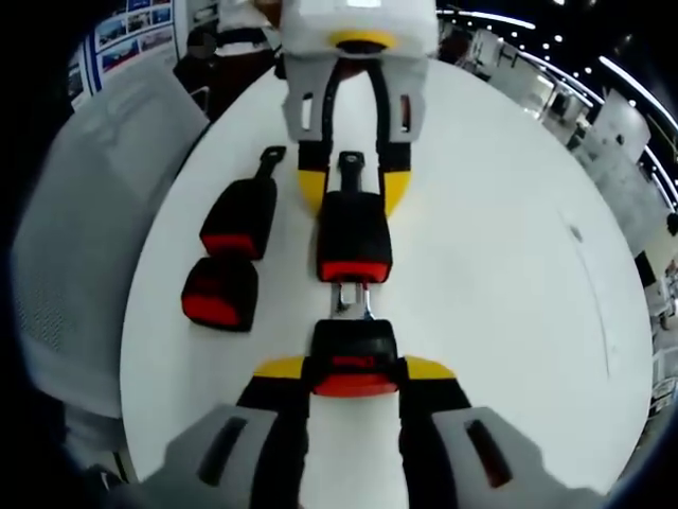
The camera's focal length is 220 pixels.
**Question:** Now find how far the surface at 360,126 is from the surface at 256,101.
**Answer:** roughly 9.5 inches

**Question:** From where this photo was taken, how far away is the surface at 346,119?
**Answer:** roughly 11.7 inches

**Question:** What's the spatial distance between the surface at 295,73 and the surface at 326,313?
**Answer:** roughly 6.4 inches

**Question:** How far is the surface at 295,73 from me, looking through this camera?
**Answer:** roughly 4.0 inches

